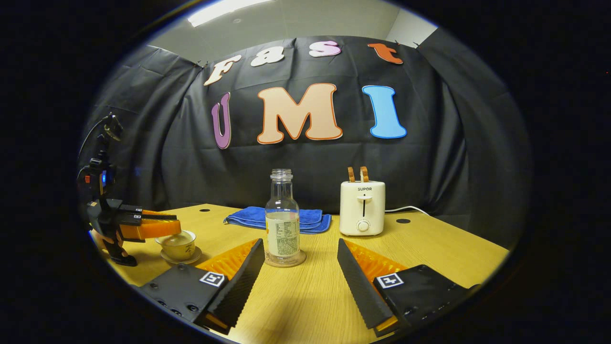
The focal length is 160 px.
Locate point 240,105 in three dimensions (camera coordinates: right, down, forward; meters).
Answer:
(-0.343, -0.421, 0.675)

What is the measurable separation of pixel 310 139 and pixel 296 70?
17.31 inches

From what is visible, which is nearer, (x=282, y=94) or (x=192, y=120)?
(x=282, y=94)

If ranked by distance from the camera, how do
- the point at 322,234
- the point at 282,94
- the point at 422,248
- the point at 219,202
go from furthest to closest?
the point at 219,202 > the point at 282,94 > the point at 322,234 > the point at 422,248

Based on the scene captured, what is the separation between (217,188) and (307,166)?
0.52 meters

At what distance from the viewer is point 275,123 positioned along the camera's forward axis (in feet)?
2.02

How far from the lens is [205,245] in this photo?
278 mm

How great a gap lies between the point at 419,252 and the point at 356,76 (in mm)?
776

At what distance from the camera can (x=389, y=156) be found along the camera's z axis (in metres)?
0.54

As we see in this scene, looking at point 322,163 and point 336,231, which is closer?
point 336,231

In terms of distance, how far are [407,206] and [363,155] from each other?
31.4 cm

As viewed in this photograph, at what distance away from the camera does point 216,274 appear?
0.06 meters

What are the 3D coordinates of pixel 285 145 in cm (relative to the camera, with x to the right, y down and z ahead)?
(-8.7, -14.8, 62.4)

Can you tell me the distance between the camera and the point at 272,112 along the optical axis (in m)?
0.61

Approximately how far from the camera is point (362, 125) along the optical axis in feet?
1.82

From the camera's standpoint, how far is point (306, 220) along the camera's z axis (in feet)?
1.50

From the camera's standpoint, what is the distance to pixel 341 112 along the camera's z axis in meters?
0.57
